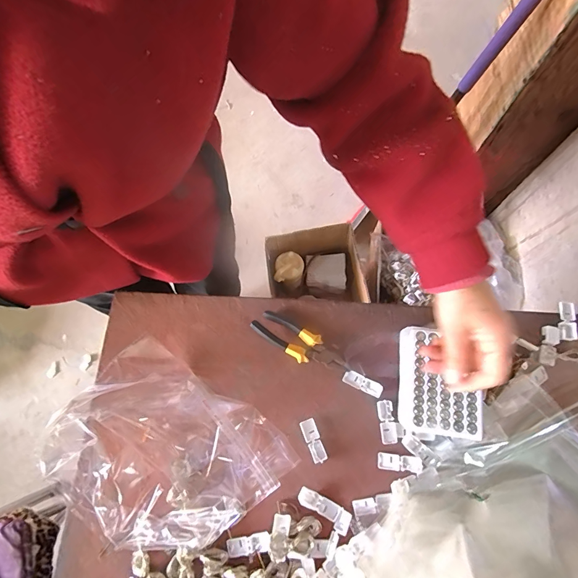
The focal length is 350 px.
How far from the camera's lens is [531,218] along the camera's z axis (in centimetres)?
90.8

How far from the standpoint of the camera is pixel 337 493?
457 millimetres

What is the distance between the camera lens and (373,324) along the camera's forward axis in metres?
0.52

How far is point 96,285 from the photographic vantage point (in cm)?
49.1

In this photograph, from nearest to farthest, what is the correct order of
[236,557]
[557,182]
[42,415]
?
1. [236,557]
2. [557,182]
3. [42,415]

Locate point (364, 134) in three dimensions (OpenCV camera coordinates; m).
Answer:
(0.070, -0.143, 0.322)

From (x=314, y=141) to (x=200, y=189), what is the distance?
1.18 m

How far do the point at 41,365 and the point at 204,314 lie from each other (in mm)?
1077

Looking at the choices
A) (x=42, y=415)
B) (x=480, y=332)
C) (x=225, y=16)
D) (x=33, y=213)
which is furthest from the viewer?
(x=42, y=415)

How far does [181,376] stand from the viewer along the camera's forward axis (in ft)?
1.66

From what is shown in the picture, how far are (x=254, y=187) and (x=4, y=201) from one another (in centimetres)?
128.8

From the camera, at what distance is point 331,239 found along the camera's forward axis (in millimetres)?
1074

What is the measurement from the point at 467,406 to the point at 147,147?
17.36 inches

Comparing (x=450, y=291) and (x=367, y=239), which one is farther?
(x=367, y=239)

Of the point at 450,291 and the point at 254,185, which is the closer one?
the point at 450,291

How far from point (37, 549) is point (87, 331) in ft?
2.35

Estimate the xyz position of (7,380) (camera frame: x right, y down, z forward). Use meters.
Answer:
(-1.010, 0.328, 1.241)

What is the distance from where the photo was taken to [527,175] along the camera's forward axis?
0.93 m

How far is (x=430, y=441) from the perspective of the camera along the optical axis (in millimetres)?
465

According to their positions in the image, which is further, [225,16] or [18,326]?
[18,326]

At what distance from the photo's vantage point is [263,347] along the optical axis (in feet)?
1.71

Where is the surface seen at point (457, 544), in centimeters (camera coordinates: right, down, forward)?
(20.0, 30.5, 41.2)

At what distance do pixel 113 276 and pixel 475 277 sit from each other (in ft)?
1.48
